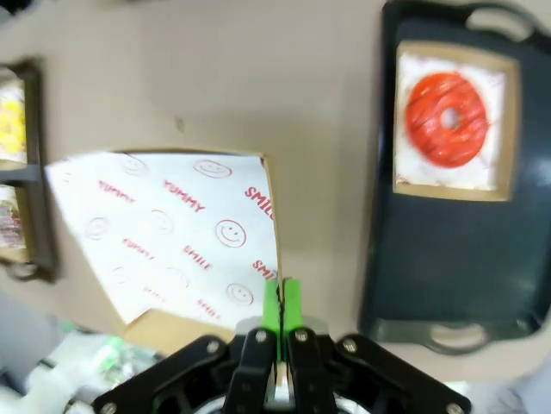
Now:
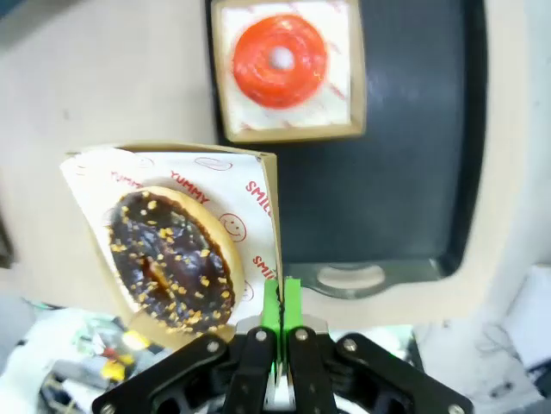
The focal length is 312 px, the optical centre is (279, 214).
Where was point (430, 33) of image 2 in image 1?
[550, 115]
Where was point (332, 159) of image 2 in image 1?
[465, 221]
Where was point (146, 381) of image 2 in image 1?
on the gripper
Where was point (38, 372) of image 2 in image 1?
[61, 396]
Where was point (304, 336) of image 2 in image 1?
on the gripper
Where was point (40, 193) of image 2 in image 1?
hidden
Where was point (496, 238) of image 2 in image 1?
out of view
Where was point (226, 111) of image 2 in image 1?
[390, 161]
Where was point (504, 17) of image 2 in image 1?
out of view
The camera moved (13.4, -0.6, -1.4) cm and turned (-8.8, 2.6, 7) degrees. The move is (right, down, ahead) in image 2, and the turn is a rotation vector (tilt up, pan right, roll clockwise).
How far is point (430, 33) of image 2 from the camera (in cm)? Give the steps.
In image 1: (550, 115)
Lens distortion: too large to triangulate
Depth ≈ 25.8 cm
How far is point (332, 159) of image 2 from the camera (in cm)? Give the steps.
In image 1: (465, 221)
Lens distortion: too large to triangulate
Depth ≈ 32.8 cm
